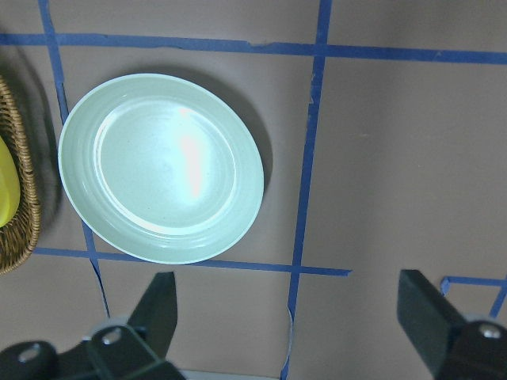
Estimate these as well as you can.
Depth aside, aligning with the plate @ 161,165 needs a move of 114 mm left and 18 mm up.
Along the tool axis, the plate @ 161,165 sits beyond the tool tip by 213 mm.
